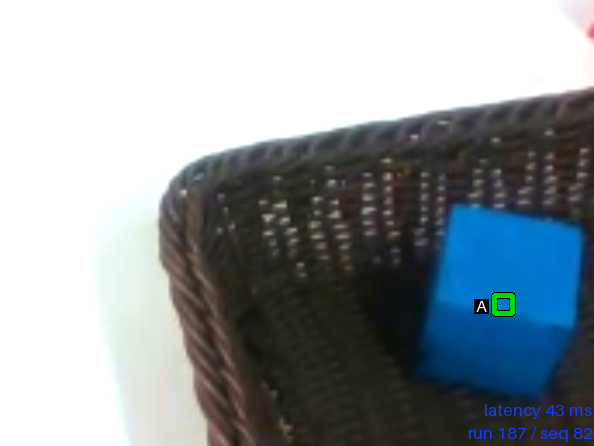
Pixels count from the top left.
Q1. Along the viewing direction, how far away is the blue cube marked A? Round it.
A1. 0.42 m

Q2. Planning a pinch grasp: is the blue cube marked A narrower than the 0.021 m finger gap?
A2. no

